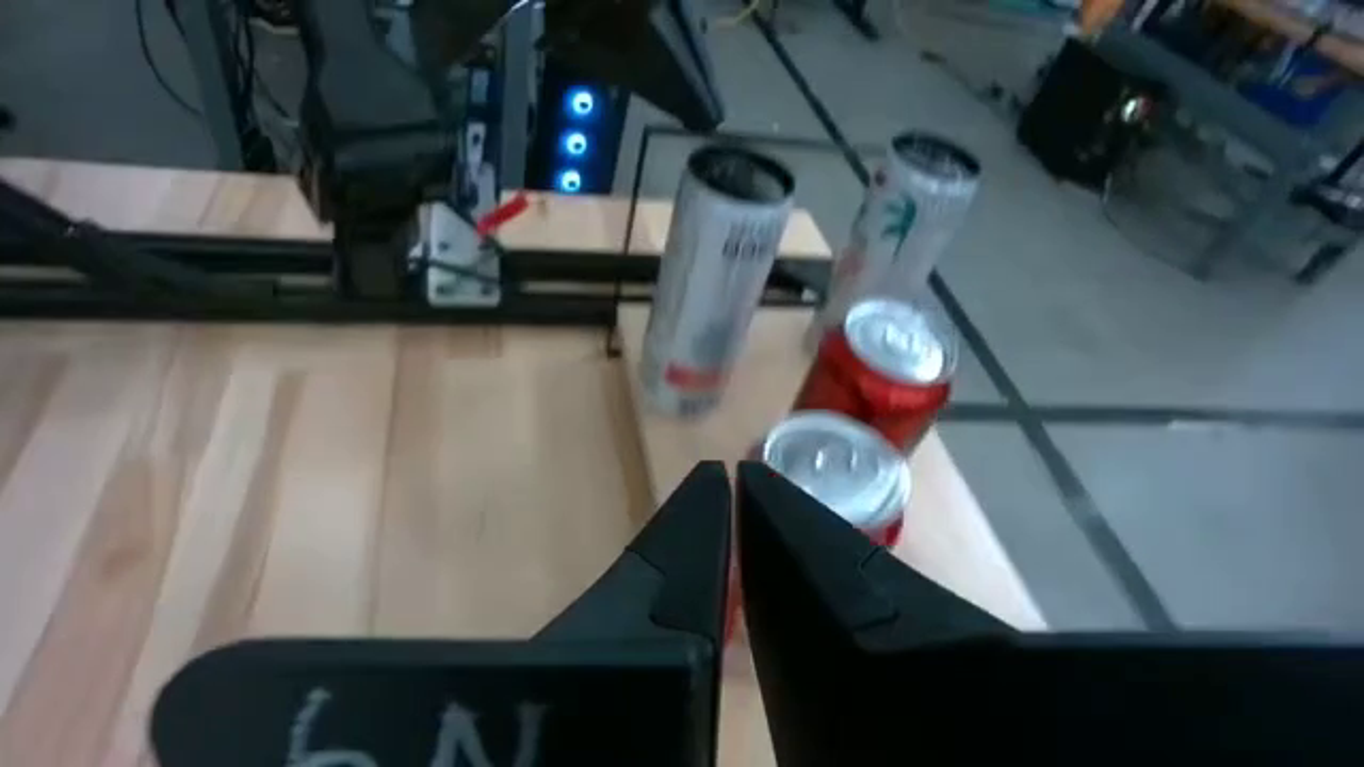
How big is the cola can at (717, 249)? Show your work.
Physical size ≈ 16.0 cm
Endpoints: (666, 412), (749, 152)
Size in pixels = √((749 − 666)² + (412 − 152)²) = 273 px
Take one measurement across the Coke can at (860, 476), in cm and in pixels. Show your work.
Physical size ≈ 5.5 cm
Endpoints: (780, 422), (905, 507)
Size in pixels = √((905 − 780)² + (507 − 422)²) = 151 px
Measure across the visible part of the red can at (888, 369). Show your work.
Physical size ≈ 6.1 cm
Endpoints: (821, 344), (949, 392)
Size in pixels = √((949 − 821)² + (392 − 344)²) = 137 px
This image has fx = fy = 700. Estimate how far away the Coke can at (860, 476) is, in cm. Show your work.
Distance = focal length × physical size / size in pixels = 700 × 5.5 / 151 = 25.5 cm
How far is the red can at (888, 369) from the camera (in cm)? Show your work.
Distance = focal length × physical size / size in pixels = 700 × 6.1 / 137 = 31.2 cm
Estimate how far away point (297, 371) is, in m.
0.451
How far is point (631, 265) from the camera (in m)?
0.570
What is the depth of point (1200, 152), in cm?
304.4
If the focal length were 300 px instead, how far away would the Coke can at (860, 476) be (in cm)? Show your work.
Distance = focal length × physical size / size in pixels = 300 × 5.5 / 151 = 10.9 cm
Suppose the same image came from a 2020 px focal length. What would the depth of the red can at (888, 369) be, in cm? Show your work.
Distance = focal length × physical size / size in pixels = 2020 × 6.1 / 137 = 89.9 cm
